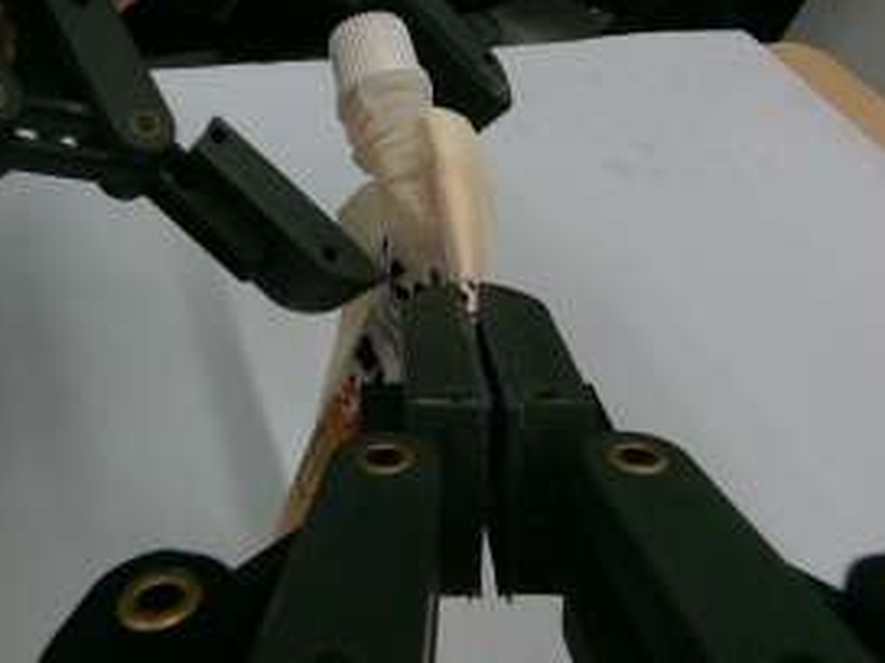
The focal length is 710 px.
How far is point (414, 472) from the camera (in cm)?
6.6
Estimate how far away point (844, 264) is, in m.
0.345
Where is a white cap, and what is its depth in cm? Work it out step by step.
Position in the image: (369, 40)
Endpoints: (329, 57), (408, 37)
Apparent span = √((408 − 329)² + (57 − 37)²) = 81 px
Actual span ≈ 1.4 cm
Distance = focal length × actual span ÷ apparent span = 710 × 1.4 ÷ 81 = 12.3 cm
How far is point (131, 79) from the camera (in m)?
0.116
